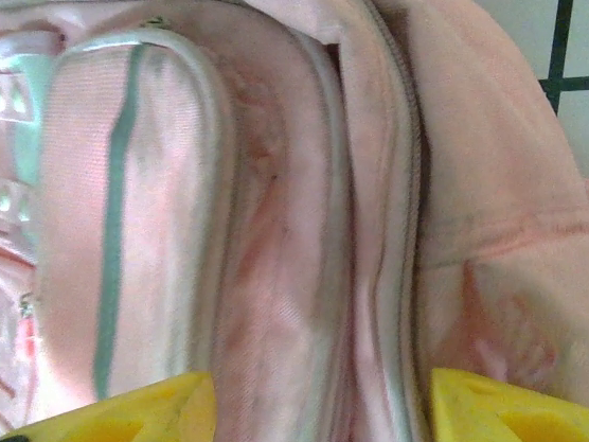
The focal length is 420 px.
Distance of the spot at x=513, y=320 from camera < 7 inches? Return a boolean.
true
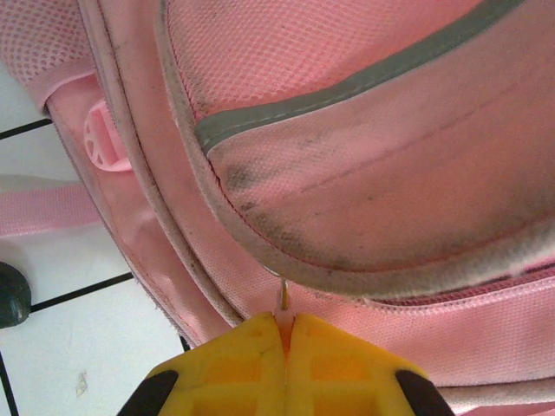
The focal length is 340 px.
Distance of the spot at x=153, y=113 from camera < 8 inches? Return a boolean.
true
